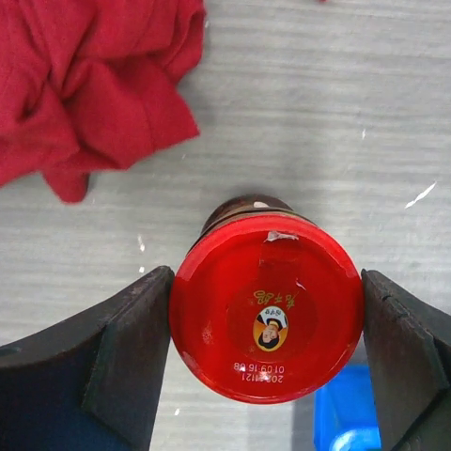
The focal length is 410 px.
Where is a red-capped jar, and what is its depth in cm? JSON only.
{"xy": [268, 296], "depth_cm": 13.2}
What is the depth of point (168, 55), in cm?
23.4
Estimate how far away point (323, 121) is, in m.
0.262
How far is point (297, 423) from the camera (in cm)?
28.3
